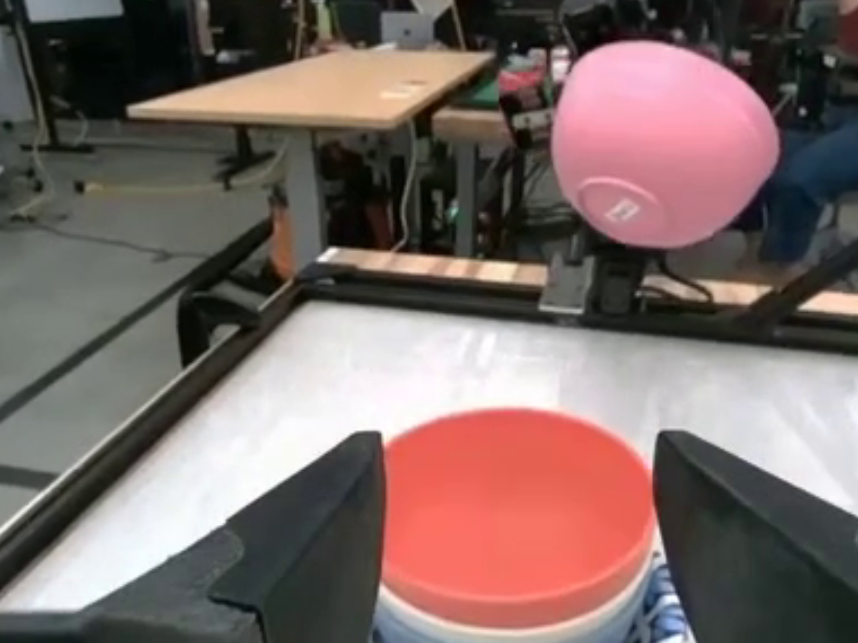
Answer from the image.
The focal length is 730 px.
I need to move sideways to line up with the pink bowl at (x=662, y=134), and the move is 4.1 inches to the right.
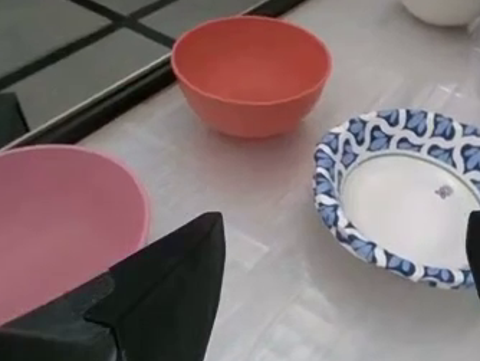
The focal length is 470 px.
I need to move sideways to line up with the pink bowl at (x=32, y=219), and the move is 8.1 inches to the left.
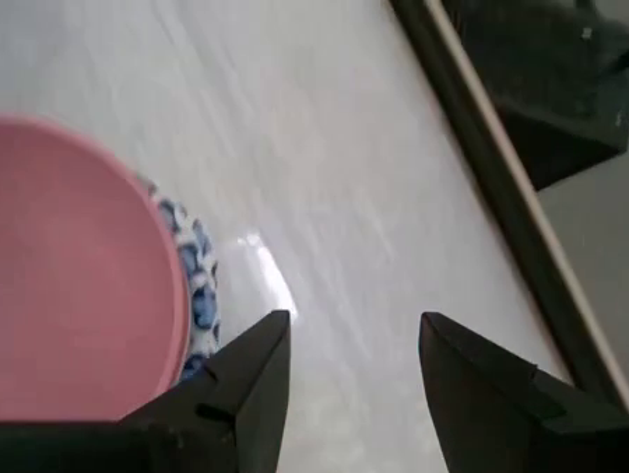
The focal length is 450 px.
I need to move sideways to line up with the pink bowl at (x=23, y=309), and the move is 5.3 inches to the left.
